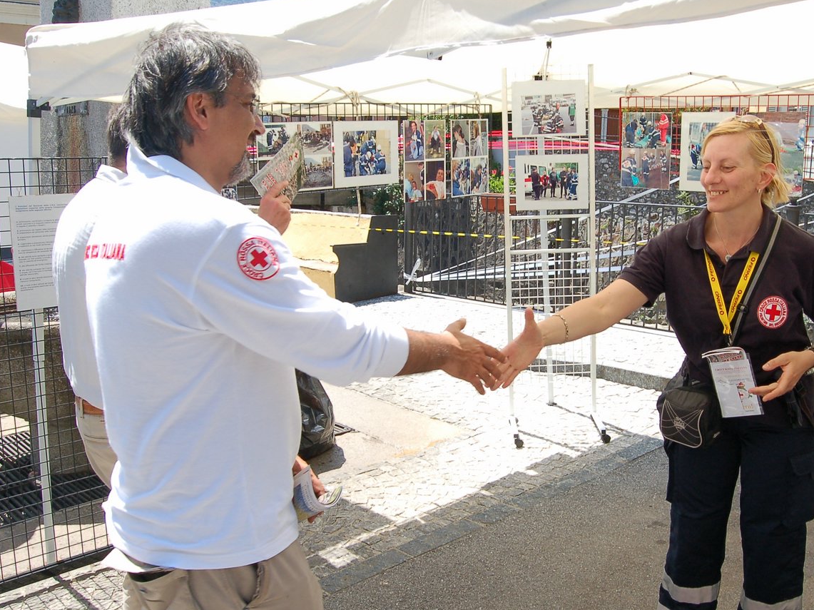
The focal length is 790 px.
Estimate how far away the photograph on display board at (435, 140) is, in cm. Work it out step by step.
Opposite edges: (434, 119), (434, 159)
Actual size ≈ 38.4 cm
Size in the image = 159 − 119 = 40 px
Distance = focal length × actual size / size in the image = 790 × 38.4 / 40 = 758.4 cm
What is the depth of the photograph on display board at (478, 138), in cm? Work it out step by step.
Opposite edges: (478, 119), (478, 157)
Actual size ≈ 36.6 cm
Size in the image = 157 − 119 = 38 px
Distance = focal length × actual size / size in the image = 790 × 36.6 / 38 = 760.9 cm
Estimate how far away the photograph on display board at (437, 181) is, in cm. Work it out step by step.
Opposite edges: (435, 160), (436, 198)
Actual size ≈ 37.5 cm
Size in the image = √((436 − 435)² + (198 − 160)²) = 38 px
Distance = focal length × actual size / size in the image = 790 × 37.5 / 38 = 779.6 cm
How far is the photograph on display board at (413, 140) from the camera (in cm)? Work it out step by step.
Opposite edges: (413, 120), (413, 161)
Actual size ≈ 39.2 cm
Size in the image = 161 − 120 = 41 px
Distance = focal length × actual size / size in the image = 790 × 39.2 / 41 = 755.3 cm
